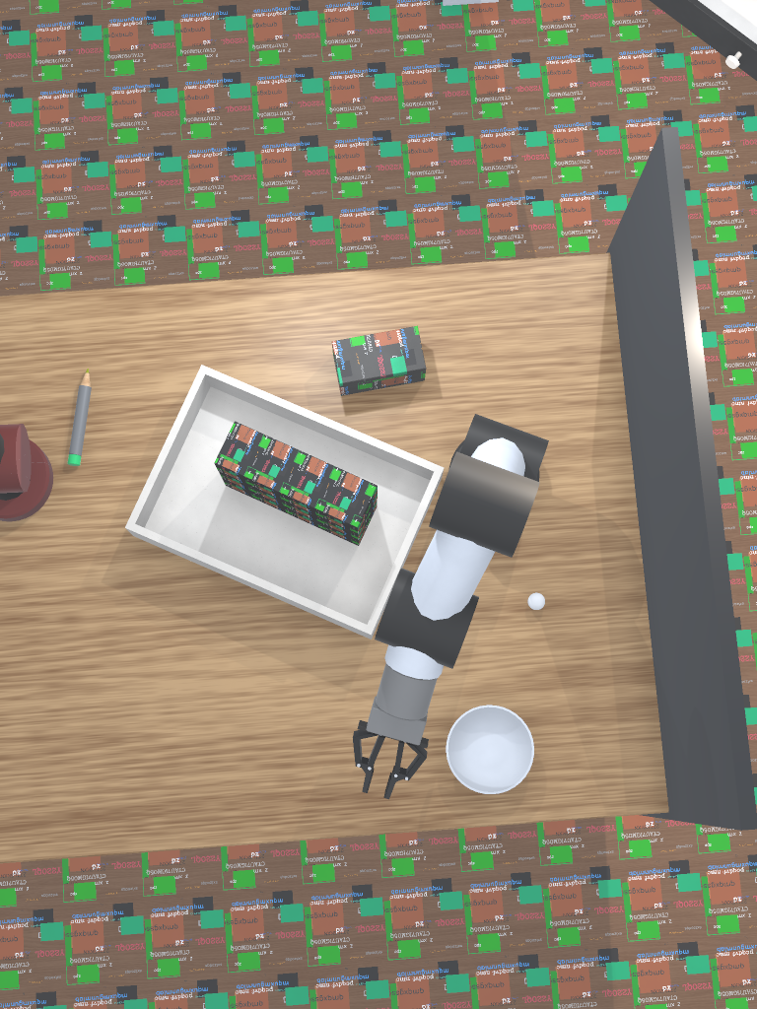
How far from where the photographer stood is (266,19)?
3.22 meters

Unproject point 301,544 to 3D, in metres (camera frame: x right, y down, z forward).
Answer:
(-0.113, 0.058, 2.246)

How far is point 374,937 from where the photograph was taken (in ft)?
9.52

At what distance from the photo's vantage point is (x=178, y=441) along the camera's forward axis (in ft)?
7.33

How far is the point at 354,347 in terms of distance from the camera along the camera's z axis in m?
2.23

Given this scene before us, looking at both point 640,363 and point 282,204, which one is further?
point 282,204

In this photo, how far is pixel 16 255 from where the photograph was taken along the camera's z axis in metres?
3.13

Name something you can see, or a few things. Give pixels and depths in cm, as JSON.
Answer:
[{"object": "ball", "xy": [536, 601], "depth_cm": 221.0}, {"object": "box", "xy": [297, 483], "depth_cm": 209.0}]

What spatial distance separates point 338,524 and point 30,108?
59.46 inches

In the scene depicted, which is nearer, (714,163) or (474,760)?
(474,760)

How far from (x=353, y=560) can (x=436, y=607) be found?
316 mm

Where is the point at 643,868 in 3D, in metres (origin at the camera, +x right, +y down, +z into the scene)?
(0.503, 0.692, 2.923)

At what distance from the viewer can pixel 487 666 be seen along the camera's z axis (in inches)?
87.34

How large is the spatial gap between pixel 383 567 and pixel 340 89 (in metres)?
1.35

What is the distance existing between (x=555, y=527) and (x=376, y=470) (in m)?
0.28

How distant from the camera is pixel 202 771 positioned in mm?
2192

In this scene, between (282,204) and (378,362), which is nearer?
(378,362)

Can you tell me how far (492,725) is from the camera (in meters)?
2.20
